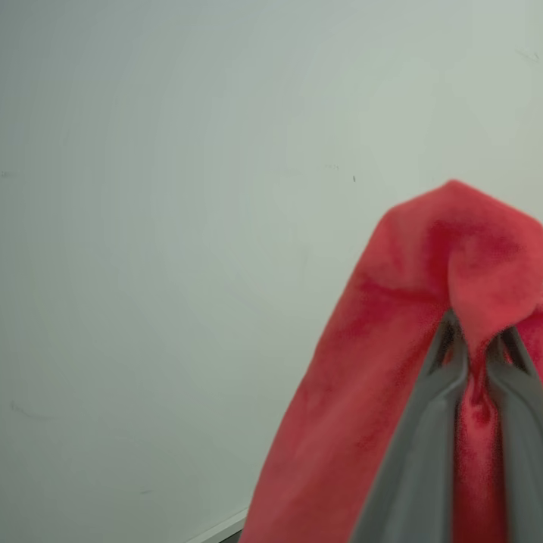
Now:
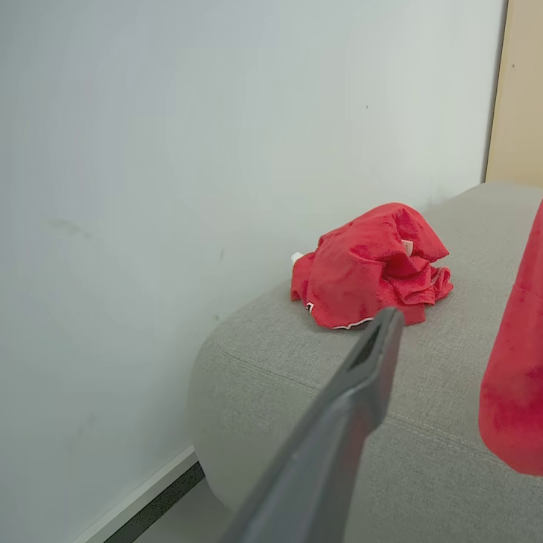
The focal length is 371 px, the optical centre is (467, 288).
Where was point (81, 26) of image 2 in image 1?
[392, 169]
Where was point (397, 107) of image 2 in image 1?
out of view
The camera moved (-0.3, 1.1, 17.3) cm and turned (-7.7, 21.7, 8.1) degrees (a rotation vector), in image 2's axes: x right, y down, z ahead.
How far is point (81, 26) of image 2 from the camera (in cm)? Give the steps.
Same point in image 1: (392, 169)
Lens distortion: too large to triangulate
Depth by eye ≈ 32.1 cm
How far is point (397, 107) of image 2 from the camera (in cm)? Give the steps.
Same point in image 1: out of view, so can't triangulate
Depth by eye ≈ 87.3 cm
